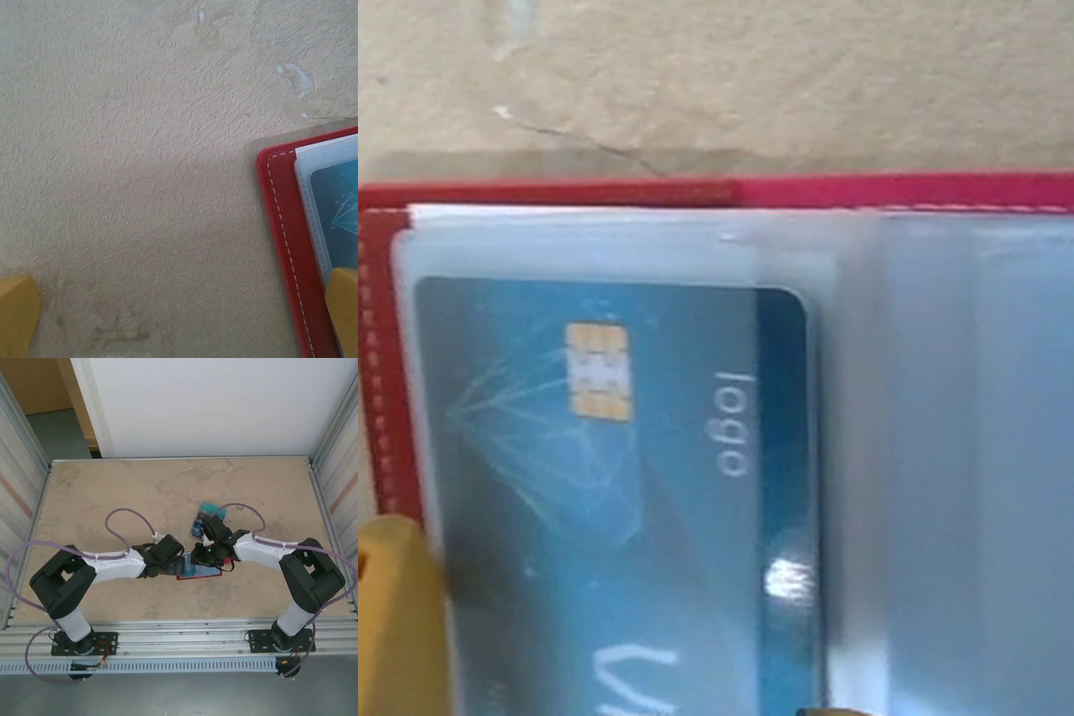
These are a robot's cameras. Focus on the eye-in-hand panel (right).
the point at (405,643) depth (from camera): 11 cm
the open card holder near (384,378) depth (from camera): 14 cm
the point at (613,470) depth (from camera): 12 cm
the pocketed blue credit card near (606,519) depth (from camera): 12 cm
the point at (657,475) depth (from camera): 11 cm
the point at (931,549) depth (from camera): 10 cm
